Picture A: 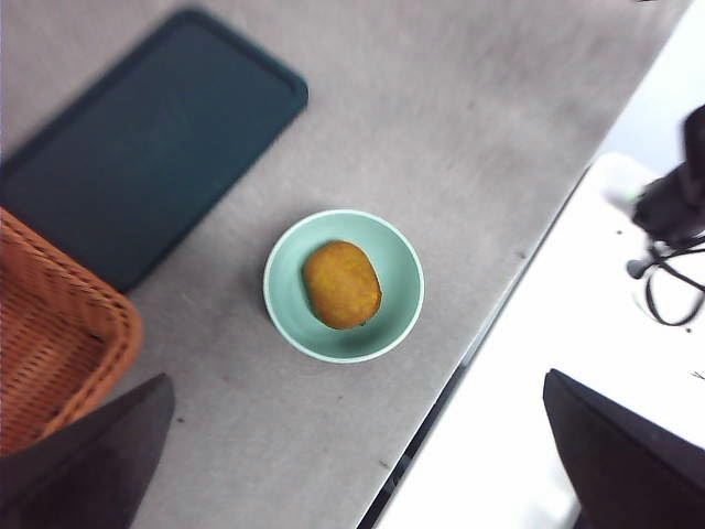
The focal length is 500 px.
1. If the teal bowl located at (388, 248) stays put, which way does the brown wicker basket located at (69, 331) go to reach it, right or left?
Right
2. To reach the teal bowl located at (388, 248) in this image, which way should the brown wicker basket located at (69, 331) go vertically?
Up
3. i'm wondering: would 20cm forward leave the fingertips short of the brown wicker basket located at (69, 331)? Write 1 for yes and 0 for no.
1
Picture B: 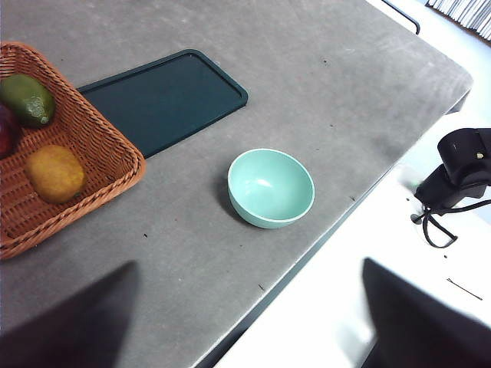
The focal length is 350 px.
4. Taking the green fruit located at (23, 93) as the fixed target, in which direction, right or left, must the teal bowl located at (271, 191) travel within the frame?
Left
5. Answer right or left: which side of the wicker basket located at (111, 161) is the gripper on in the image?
Right
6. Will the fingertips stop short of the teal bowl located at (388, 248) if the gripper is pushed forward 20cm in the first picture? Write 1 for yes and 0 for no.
1
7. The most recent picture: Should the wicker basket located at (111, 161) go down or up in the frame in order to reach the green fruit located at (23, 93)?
Up
